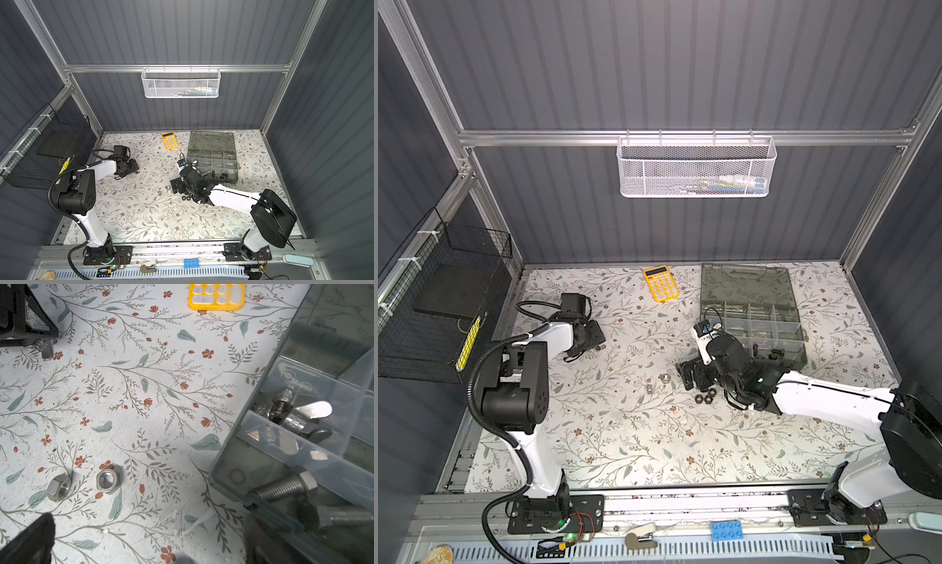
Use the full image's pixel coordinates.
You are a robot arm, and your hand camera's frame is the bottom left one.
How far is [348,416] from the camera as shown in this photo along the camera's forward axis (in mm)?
194

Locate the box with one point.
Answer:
[224,467]

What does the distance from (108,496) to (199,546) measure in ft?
0.341

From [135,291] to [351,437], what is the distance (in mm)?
369

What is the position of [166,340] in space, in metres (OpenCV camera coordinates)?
(-0.034, -0.121, 0.287)

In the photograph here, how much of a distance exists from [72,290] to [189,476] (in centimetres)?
39.2

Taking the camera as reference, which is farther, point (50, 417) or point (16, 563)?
point (50, 417)

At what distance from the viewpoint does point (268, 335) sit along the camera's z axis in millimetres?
296

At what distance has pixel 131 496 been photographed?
204 mm

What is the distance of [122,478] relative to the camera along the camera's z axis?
0.210 m

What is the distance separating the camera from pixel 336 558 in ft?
0.660

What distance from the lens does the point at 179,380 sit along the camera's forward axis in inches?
10.28

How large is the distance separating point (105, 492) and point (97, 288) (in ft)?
1.157

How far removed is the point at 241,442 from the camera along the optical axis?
233 millimetres

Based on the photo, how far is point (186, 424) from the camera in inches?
9.39

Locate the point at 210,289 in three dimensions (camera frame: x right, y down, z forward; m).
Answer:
(0.035, -0.204, 0.312)

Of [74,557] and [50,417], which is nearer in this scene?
[74,557]

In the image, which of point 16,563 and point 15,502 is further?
point 15,502
